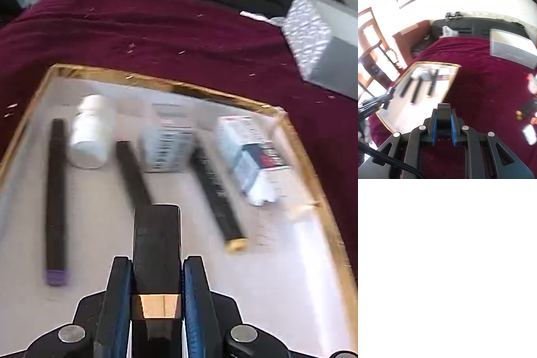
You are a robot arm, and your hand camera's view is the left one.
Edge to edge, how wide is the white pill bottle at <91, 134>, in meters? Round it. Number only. 0.03
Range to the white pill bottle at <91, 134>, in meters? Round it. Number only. 0.24
